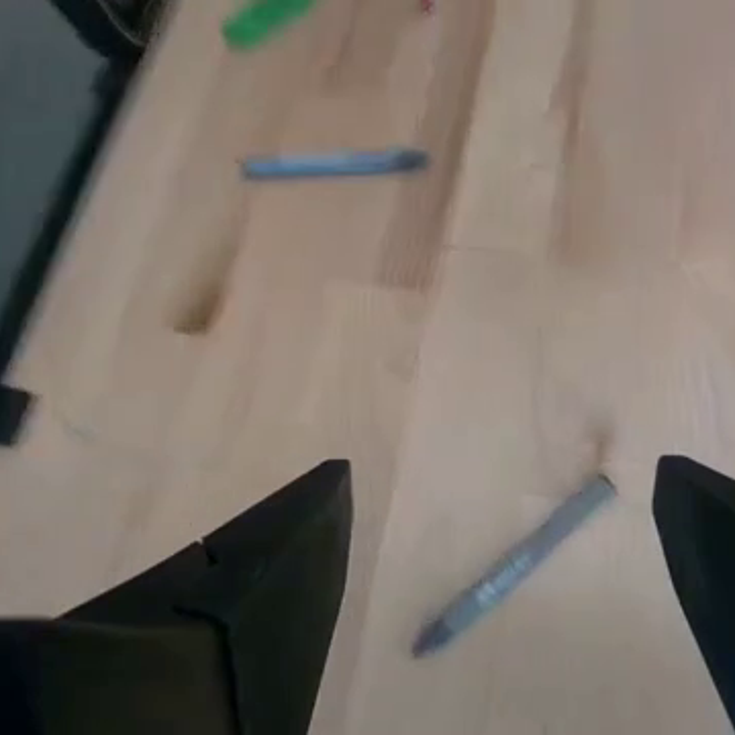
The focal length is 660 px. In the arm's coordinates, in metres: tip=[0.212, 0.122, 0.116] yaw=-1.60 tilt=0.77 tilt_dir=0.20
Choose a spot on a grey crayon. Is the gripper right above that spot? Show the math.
Grey crayon: pixel (527, 554)
Where the gripper would land: (546, 563)
Gap right in the image ≈ -0.006 m
Gap up in the image ≈ 0.003 m
Image right, in the arm's axes = (cos(yaw), sin(yaw)) = (cos(-1.60), sin(-1.60)) = (-0.029, -1.000)
Image up, in the arm's axes = (-sin(yaw), cos(yaw)) = (1.000, -0.029)
Move = gap right · image right + gap up · image up = -0.006 · (-0.029, -1.000) + 0.003 · (1.000, -0.029) = (0.003, 0.006) m
New position = tip + move = (0.212, 0.122) + (0.003, 0.006) = (0.215, 0.128) m
Distance to move = √(0.003² + 0.006²) = 0.007 m
Lined up (within 0.02 m)? 0.007 < 0.02, so yes
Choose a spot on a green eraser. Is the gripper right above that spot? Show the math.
Green eraser: pixel (252, 31)
Where the gripper would land: (546, 563)
Gap right in the image ≈ -0.135 m
Gap up in the image ≈ 0.266 m
Image right, in the arm's axes = (cos(yaw), sin(yaw)) = (cos(-1.60), sin(-1.60)) = (-0.029, -1.000)
Image up, in the arm's axes = (-sin(yaw), cos(yaw)) = (1.000, -0.029)
Move = gap right · image right + gap up · image up = -0.135 · (-0.029, -1.000) + 0.266 · (1.000, -0.029) = (0.270, 0.127) m
New position = tip + move = (0.212, 0.122) + (0.270, 0.127) = (0.482, 0.249) m
Distance to move = √(0.270² + 0.127²) = 0.298 m
Lined up (within 0.02 m)? 0.298 ≥ 0.02, so no
